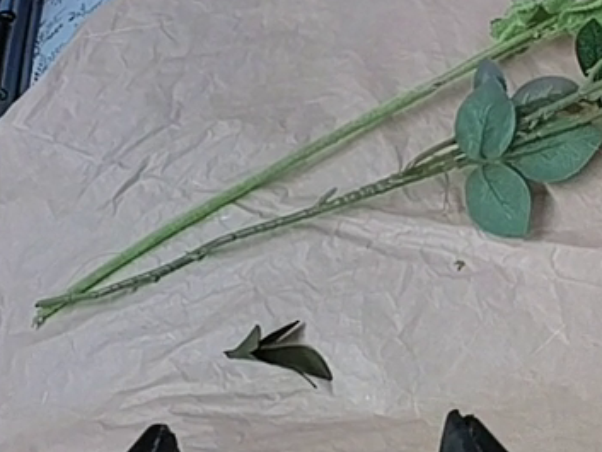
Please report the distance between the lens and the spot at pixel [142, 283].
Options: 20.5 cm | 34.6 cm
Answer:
34.6 cm
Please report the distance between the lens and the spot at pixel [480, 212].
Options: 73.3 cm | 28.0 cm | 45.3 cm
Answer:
28.0 cm
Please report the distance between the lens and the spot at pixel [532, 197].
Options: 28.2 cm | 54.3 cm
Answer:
28.2 cm
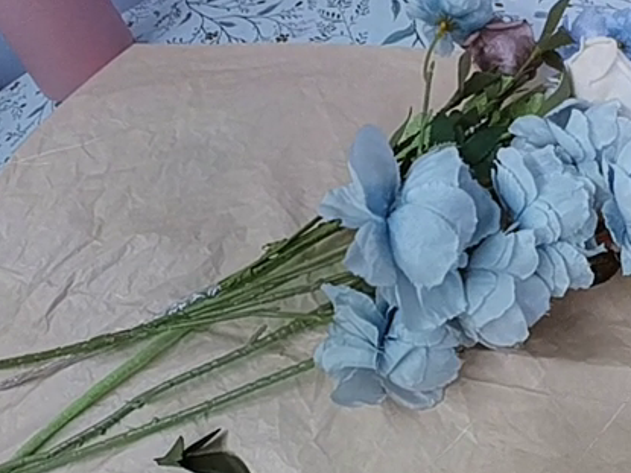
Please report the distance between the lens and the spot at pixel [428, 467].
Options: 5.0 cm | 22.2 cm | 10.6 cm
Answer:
22.2 cm
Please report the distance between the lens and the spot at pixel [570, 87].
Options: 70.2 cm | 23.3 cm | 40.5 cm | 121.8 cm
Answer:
23.3 cm
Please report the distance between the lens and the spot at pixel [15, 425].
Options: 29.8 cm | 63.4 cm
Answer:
29.8 cm
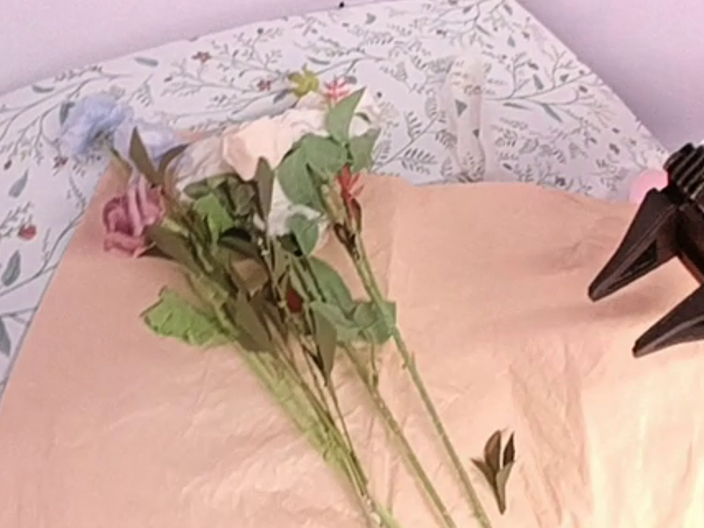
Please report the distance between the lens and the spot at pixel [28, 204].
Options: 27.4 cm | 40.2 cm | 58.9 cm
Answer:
40.2 cm
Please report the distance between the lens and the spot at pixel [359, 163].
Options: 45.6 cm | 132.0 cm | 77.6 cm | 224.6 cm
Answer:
45.6 cm
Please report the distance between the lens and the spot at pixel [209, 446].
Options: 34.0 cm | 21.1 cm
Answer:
34.0 cm
